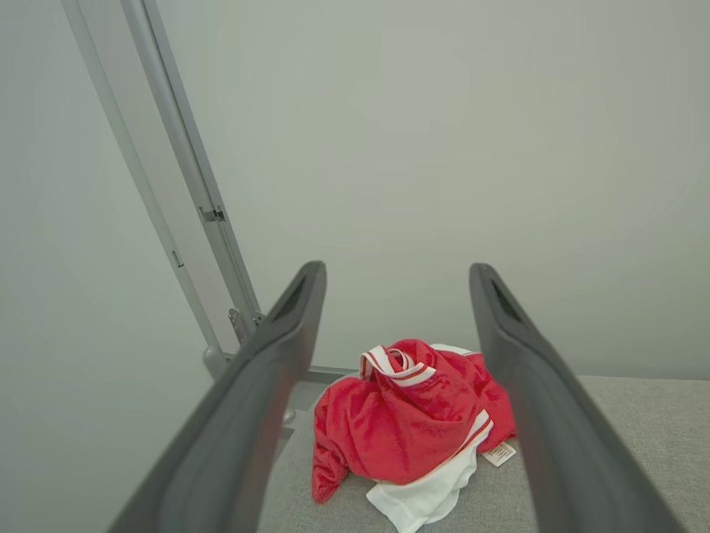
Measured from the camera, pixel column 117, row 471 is 59.3 centimetres away.
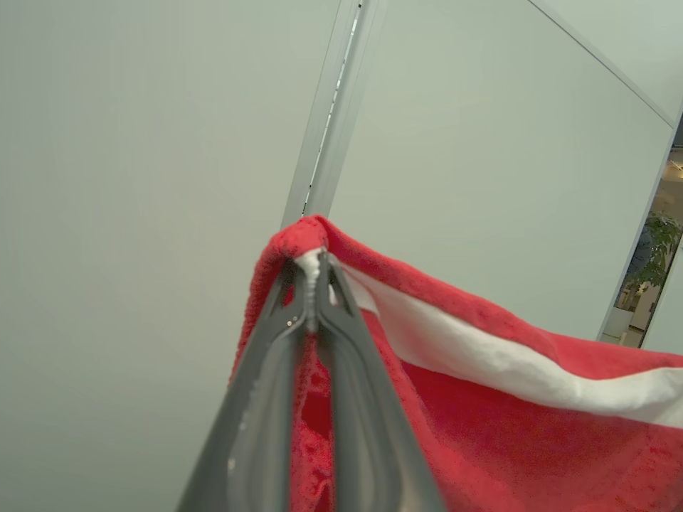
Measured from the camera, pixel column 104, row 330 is 41.1 centimetres away.
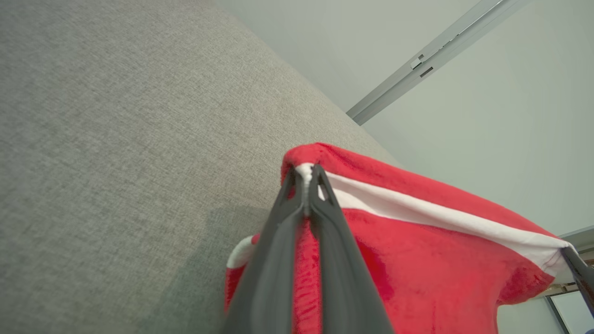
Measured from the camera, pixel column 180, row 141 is 14.4 centimetres away.
